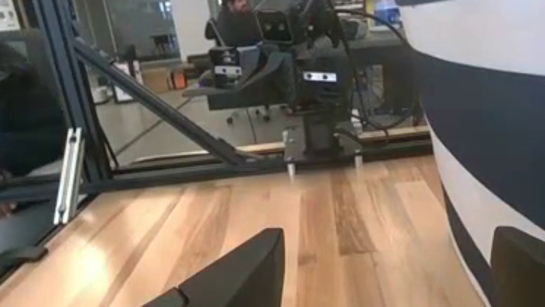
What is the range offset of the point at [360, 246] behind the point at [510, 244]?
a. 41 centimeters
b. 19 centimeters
a
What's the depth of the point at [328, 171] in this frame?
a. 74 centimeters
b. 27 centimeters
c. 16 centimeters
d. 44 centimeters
a
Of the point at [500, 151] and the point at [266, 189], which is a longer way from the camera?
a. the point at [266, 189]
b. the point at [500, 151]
a
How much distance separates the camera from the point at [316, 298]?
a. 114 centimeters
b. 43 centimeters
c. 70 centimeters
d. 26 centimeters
b
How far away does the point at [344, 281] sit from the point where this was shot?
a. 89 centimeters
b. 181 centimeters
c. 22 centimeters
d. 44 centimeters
d
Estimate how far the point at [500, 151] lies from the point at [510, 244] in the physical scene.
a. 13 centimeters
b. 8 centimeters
a
